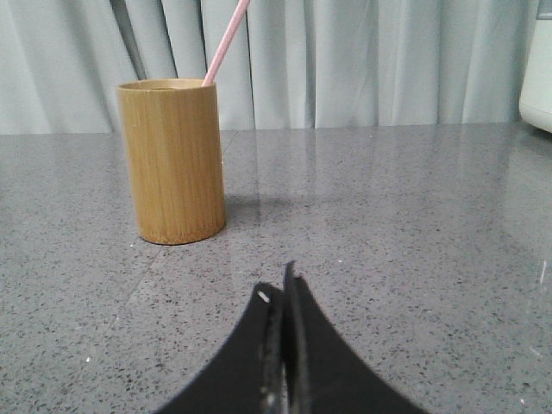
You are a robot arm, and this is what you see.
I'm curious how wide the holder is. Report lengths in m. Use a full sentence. The holder has a width of 0.077 metres.
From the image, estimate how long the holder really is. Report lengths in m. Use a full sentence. End to end, the holder spans about 0.150 metres.
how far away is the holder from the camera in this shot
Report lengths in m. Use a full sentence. Measured from the camera, the holder is 0.339 metres away.
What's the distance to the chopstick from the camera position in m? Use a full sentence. The depth of the chopstick is 0.339 metres.
